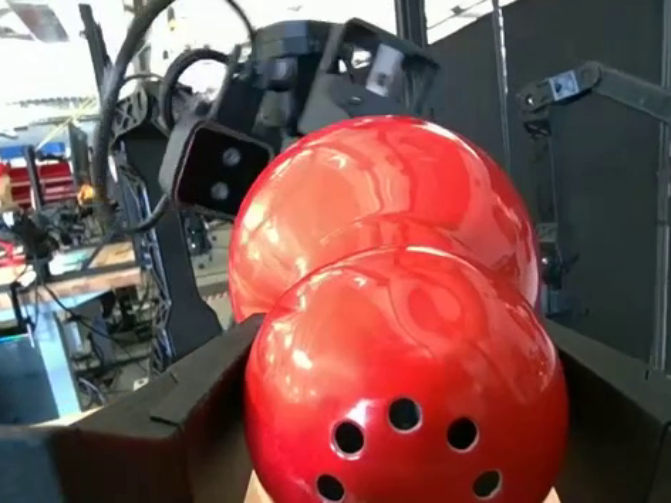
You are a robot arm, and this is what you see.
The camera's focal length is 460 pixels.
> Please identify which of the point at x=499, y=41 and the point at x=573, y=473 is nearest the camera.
The point at x=573, y=473
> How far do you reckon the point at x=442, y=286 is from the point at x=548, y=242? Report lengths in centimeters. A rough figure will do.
76 centimetres
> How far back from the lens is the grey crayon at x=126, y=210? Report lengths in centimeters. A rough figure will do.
Not found
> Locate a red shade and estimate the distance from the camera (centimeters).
x=390, y=336, 7 centimetres
